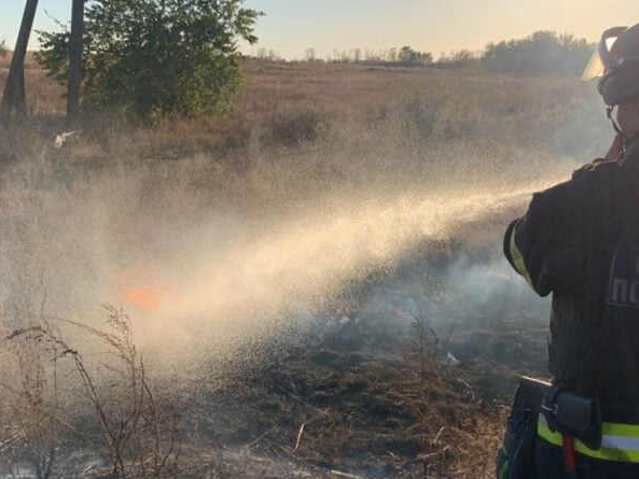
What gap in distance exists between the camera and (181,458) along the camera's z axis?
14.1 ft

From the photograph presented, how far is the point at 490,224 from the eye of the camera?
10.1m

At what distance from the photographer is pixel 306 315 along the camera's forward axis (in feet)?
23.9

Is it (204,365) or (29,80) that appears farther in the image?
(29,80)

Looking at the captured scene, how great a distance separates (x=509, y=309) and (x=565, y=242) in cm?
602

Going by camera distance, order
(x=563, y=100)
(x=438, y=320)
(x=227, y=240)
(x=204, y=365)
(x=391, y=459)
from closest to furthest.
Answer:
(x=391, y=459), (x=204, y=365), (x=438, y=320), (x=227, y=240), (x=563, y=100)

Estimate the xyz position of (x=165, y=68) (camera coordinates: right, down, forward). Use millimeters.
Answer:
(-3733, -4150, 19238)

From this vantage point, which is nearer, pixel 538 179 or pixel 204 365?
pixel 204 365

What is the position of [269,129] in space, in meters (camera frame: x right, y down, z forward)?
(-1.21, -2.70, 19.37)

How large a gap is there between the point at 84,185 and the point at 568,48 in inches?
1981

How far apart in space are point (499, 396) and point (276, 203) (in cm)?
555

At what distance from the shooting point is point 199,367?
19.5 feet

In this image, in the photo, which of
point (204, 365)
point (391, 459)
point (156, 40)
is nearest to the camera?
point (391, 459)

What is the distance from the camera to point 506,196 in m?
12.7

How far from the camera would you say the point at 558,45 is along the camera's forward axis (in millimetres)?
56010

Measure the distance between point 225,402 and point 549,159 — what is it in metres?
13.4

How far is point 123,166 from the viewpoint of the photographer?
12657 millimetres

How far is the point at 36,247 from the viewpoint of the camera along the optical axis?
766 centimetres

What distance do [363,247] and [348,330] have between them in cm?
229

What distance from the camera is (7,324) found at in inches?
216

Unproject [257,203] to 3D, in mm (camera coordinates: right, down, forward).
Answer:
(-829, -469, 10418)

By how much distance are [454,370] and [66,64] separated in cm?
1582
